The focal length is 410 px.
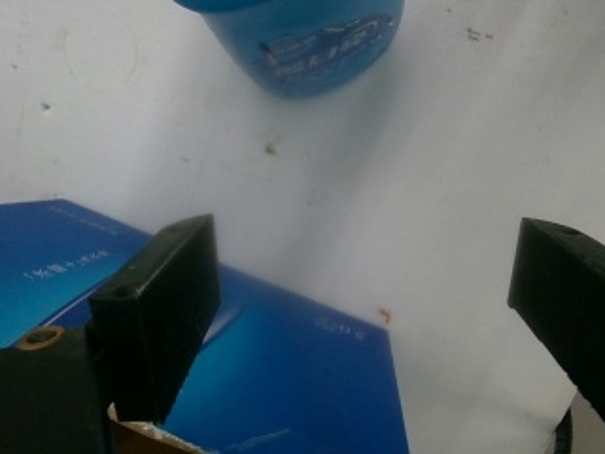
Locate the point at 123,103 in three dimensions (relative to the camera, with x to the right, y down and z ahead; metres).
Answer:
(-0.117, -0.082, 0.276)

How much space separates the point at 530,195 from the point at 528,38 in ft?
0.31

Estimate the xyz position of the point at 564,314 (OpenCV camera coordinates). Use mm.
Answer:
(55, 18, 82)

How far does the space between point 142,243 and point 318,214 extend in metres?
0.11

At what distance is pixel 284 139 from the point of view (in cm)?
26.7

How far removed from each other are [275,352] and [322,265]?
0.302 ft

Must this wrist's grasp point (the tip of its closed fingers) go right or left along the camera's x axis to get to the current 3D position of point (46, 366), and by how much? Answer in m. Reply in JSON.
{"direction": "left", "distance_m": 0.054}

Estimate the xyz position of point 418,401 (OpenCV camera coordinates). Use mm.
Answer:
(82, 124, 285)

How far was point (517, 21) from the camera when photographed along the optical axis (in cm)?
23.9

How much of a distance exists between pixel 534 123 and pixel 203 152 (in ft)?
0.70

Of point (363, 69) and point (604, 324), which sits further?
point (363, 69)

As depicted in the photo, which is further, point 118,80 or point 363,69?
point 118,80

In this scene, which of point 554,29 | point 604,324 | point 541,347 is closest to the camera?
point 604,324

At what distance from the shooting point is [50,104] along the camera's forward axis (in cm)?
28.3

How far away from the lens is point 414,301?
10.78 inches

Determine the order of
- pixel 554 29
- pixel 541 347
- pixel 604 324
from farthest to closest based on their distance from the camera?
pixel 541 347, pixel 554 29, pixel 604 324

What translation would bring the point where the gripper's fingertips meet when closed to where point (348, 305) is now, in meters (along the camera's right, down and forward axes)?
(0.016, 0.046, 0.167)

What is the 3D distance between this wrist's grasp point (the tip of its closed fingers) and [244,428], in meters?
0.07

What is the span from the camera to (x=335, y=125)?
0.860 ft

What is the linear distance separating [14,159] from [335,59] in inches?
9.32

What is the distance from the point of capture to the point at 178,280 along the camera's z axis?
0.284 ft

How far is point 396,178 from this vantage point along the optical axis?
263mm

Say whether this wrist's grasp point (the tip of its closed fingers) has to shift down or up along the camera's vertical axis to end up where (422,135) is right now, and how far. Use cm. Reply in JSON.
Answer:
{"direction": "up", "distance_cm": 6.6}

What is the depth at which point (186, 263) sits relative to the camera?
0.298ft

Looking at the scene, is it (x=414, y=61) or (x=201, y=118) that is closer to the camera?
(x=414, y=61)

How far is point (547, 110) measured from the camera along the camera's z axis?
24.5 centimetres

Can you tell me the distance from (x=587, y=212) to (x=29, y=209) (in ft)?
1.13
